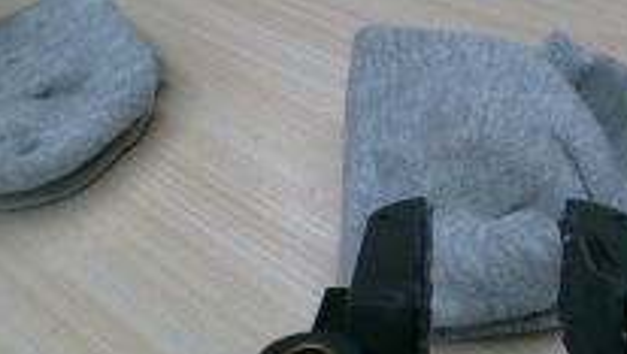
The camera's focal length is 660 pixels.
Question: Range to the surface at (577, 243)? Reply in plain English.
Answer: The surface at (577, 243) is at a depth of 8.3 cm.

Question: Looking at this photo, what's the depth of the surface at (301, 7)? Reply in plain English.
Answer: The surface at (301, 7) has a depth from the camera of 24.1 cm.

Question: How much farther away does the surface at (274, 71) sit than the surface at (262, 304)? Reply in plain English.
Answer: Taking the surface at (262, 304) as the reference, the surface at (274, 71) is farther away by 5.8 cm.

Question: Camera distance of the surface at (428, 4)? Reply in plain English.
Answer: The camera is separated from the surface at (428, 4) by 22.9 cm.

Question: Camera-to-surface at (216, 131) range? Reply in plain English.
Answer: The depth of the surface at (216, 131) is 20.6 cm.

